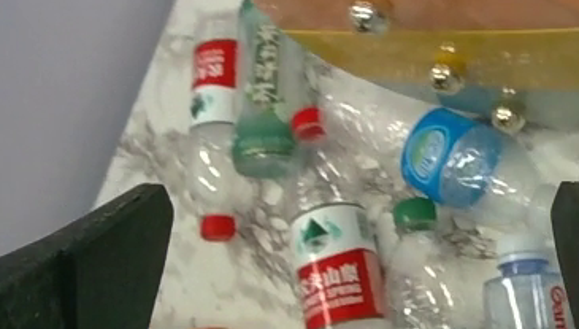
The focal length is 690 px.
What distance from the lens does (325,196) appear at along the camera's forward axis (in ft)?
1.996

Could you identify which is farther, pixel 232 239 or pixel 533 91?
pixel 232 239

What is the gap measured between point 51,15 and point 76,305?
2.581 feet

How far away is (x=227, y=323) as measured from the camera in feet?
2.154

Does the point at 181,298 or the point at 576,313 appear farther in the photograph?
the point at 181,298

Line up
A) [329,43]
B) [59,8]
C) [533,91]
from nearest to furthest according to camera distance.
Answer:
[533,91] < [329,43] < [59,8]

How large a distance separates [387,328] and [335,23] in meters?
0.237

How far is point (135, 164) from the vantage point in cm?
83.4

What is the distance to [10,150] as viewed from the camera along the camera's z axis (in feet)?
2.759

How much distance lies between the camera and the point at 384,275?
21.42 inches

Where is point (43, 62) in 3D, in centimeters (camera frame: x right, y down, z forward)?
(-28.3, -12.0, 84.2)

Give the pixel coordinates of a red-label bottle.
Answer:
(341, 272)

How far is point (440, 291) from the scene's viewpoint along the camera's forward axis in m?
0.506

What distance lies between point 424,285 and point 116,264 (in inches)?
16.43

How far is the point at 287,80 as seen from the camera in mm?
623

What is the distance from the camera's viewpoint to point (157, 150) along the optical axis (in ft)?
2.661

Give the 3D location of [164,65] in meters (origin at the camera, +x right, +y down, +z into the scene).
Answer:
(-0.148, -0.120, 0.852)

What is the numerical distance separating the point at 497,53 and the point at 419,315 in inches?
9.33
